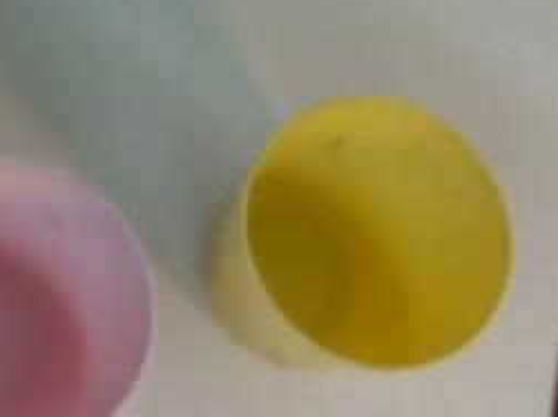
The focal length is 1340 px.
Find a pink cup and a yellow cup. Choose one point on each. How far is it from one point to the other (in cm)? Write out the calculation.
Pink cup: pixel (1, 282), depth ≈ 41.1 cm
Yellow cup: pixel (362, 241), depth ≈ 44.6 cm
Difference across the image ≈ 11.8 cm
Depth difference = 44.6 - 41.1 = 3.5 cm
Total distance = sqrt(difference across the image^2 + depth difference^2) = sqrt(11.8^2 + 3.5^2) = 12.3 cm
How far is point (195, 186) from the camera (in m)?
0.45
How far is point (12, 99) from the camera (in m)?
0.45
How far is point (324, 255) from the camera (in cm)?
45.0
